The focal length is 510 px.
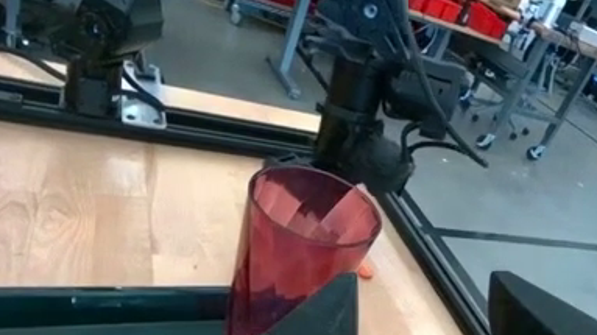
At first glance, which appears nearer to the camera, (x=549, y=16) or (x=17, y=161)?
(x=17, y=161)

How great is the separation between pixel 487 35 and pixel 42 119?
11.532 feet

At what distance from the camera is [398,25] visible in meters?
0.463

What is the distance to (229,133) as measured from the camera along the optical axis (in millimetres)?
708

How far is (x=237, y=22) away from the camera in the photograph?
14.206 ft

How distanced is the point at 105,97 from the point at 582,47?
11.714ft

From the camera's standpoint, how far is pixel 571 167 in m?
3.962

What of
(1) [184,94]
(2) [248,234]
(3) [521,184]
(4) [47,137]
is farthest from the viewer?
(3) [521,184]

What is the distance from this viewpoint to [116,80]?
623 mm

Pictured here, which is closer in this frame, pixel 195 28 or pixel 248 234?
pixel 248 234

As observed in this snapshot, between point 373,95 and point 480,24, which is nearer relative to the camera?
point 373,95

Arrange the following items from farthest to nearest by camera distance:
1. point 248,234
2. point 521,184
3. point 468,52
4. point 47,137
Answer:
point 468,52, point 521,184, point 47,137, point 248,234

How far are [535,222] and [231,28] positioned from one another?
2.709 metres

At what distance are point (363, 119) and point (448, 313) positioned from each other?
23.0 centimetres

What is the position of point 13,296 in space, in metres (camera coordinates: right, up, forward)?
(-0.194, -0.090, 0.368)

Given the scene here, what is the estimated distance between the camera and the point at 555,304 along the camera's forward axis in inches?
3.08

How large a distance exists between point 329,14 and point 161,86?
0.328 m

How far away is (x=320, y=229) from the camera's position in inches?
14.34

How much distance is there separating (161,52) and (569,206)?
9.354 ft

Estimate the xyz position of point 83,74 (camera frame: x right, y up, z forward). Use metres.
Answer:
(-0.233, 0.101, 0.599)

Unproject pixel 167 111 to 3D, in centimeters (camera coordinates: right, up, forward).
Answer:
(-16.5, 7.1, 68.4)

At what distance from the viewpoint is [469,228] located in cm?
252.5

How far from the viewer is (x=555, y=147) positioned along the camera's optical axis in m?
4.326
